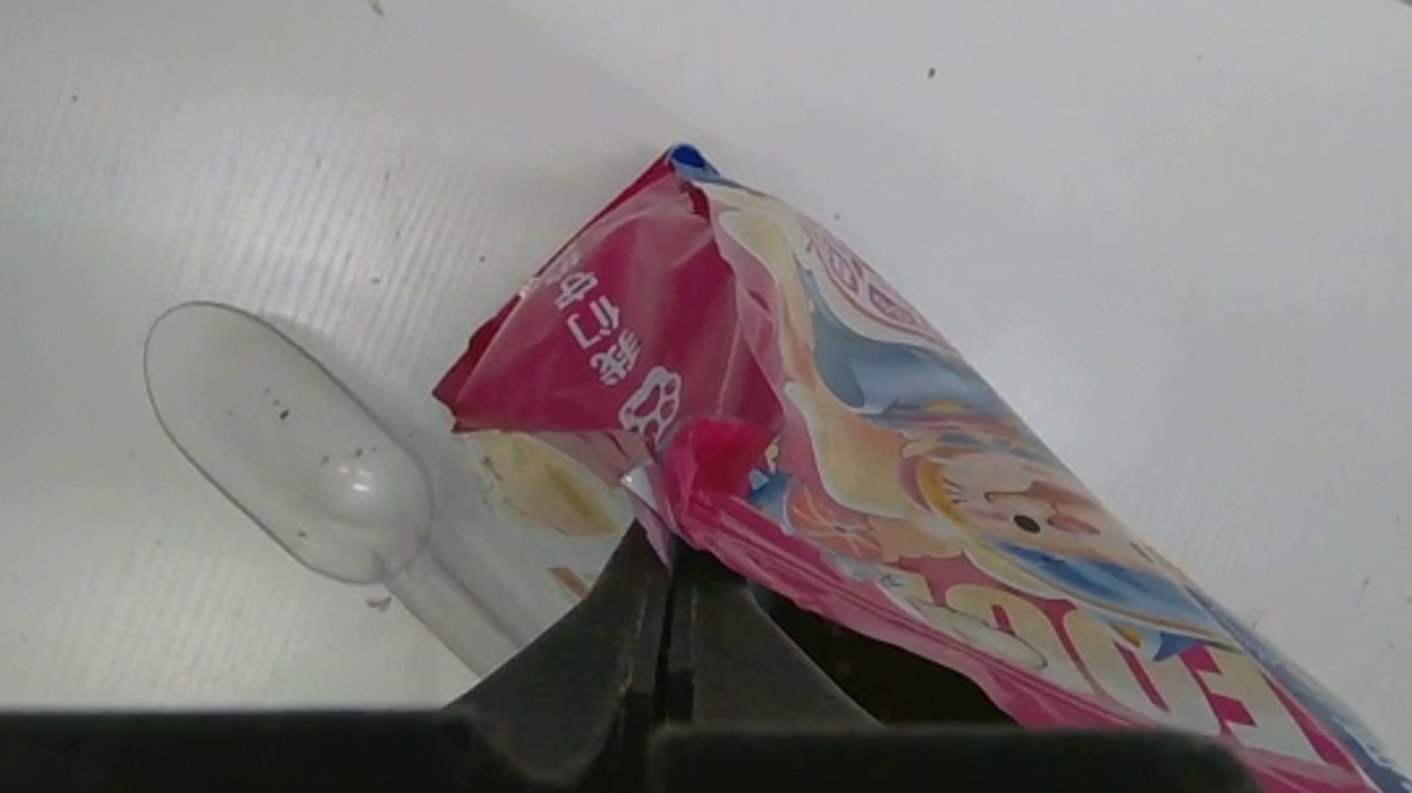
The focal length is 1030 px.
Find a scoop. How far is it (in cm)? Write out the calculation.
Position in the image: (258, 414)
Edges: (278, 543), (389, 432)
Apparent span = sqrt((389 - 278)**2 + (543 - 432)**2) = 157 px
Physical span ~ 6.2 cm
Distance = focal length * physical span / apparent span = 1030 * 6.2 / 157 = 40.7 cm
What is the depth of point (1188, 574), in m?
0.51
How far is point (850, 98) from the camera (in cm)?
44.3
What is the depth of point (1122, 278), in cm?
48.2
